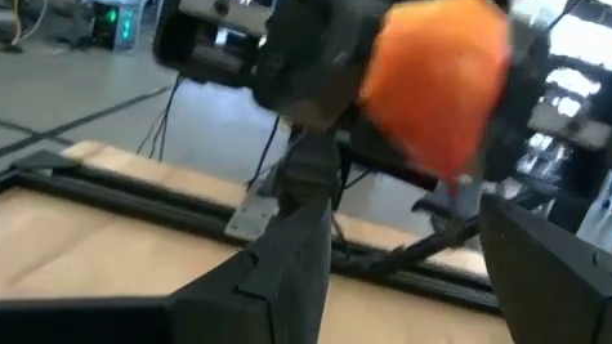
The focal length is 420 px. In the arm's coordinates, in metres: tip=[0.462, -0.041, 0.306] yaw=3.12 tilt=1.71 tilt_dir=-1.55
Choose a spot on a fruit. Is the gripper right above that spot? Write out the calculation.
Fruit: pixel (439, 81)
Spot straight below the gripper: below the picture
Error right in the picture ≈ -0.007 m
Error up in the picture ≈ -0.026 m (measured parallel to the ground, though from here the point appears above the landing spot)
Picture right, in the arm's axes = (cos(yaw), sin(yaw)) = (cos(3.12), sin(3.12)) = (-1.000, 0.022)
Picture up, in the arm's axes = (-sin(yaw), cos(yaw)) = (-0.022, -1.000)
Move = error right * picture right + error up * picture up = -0.007 * (-1.000, 0.022) + (-0.026) * (-0.022, -1.000) = (0.008, 0.026) m
Target = tip + move = (0.462, -0.041) + (0.008, 0.026) = (0.470, -0.015) m
Distance to move = sqrt(0.008^2 + 0.026^2) = 0.027 m
Lined up (within 0.02 m)? 0.027 >= 0.02, so no
